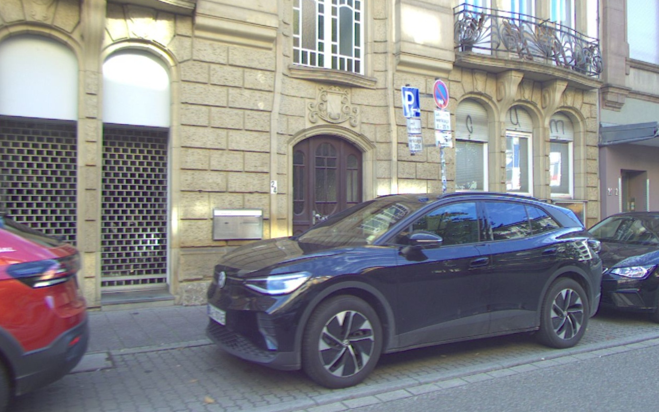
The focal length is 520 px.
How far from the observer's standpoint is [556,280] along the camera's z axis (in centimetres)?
554

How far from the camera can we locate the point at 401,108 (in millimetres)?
7481

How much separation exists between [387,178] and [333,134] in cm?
123

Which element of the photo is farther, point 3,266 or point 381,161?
point 381,161

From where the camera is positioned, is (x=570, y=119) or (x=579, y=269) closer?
(x=579, y=269)

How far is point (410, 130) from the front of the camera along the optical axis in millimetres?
7541

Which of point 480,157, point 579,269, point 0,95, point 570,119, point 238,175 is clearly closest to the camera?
point 579,269

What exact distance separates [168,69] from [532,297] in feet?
18.9

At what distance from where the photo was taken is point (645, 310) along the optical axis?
704 cm

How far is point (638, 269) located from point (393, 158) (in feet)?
13.7

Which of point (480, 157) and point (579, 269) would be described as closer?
point (579, 269)

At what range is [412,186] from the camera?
31.8 ft

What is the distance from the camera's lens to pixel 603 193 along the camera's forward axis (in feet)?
40.9

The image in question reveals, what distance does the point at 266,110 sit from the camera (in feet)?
27.0

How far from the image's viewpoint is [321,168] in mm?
10968

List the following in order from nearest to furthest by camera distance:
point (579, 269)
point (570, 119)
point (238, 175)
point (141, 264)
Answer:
point (579, 269), point (238, 175), point (141, 264), point (570, 119)

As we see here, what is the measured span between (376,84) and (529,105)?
13.6ft

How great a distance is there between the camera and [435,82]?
25.6ft

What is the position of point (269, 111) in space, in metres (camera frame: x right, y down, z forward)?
(-0.97, -1.44, 8.22)

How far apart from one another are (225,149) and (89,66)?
83.9 inches

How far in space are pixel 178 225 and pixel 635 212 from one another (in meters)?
11.7

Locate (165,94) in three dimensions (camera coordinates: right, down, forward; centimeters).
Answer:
(-244, -158, 763)

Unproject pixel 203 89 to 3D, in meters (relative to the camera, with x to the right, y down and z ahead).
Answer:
(-1.88, -1.67, 7.66)
